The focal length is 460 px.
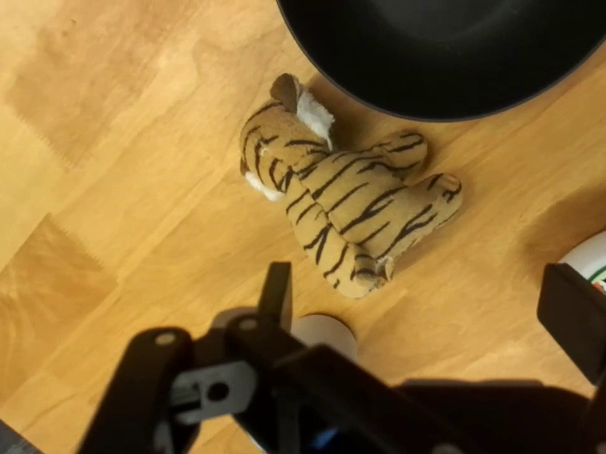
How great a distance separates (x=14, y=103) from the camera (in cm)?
34.8

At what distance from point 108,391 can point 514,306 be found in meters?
0.30

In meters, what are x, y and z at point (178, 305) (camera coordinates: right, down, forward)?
(-0.101, 0.064, 0.384)

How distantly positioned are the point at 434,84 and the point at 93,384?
1.286 ft

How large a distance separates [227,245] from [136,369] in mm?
258

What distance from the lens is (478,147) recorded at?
292 millimetres

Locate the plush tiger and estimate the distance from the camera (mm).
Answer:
(358, 195), 238 mm

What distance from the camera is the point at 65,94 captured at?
0.34m

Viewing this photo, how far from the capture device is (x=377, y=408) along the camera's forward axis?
0.08 metres

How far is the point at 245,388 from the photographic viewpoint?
0.12 m

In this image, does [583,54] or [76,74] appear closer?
[583,54]

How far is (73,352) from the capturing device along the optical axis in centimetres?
42.6

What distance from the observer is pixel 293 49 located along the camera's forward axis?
0.29 metres

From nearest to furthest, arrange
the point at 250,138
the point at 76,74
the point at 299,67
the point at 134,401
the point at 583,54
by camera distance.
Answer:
the point at 134,401 < the point at 583,54 < the point at 250,138 < the point at 299,67 < the point at 76,74

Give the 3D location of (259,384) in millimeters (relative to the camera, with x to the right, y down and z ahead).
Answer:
(-10, 38, 111)

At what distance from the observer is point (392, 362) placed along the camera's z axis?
14.32 inches

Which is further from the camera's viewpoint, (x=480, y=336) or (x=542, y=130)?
(x=480, y=336)

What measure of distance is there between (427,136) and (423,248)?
79 mm
